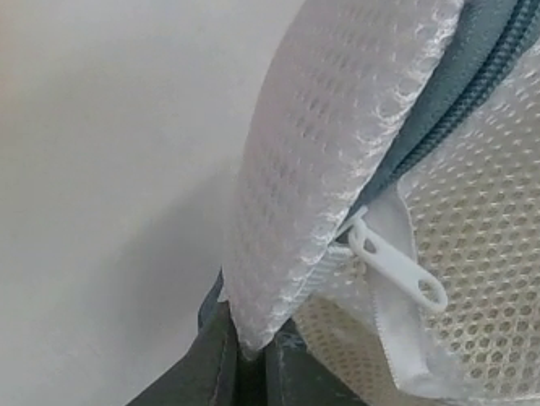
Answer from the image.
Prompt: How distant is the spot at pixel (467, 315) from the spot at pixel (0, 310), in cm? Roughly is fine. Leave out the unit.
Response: 25

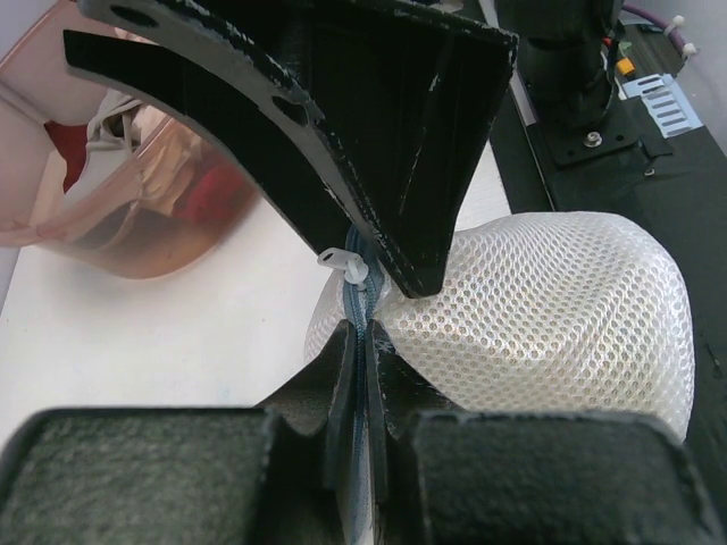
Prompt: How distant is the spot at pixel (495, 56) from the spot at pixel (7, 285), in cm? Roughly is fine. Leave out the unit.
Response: 76

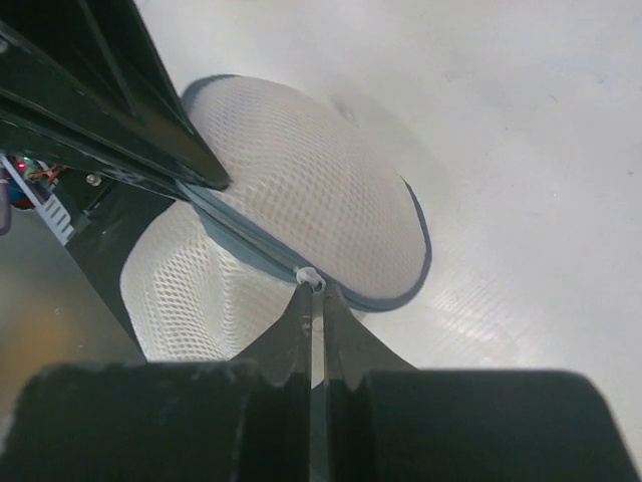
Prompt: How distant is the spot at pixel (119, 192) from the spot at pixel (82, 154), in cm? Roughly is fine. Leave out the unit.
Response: 32

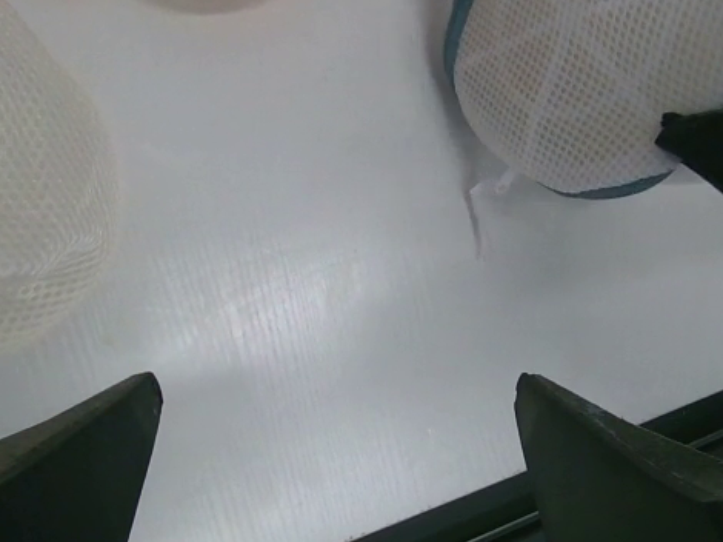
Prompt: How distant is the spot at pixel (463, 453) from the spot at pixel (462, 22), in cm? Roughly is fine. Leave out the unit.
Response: 24

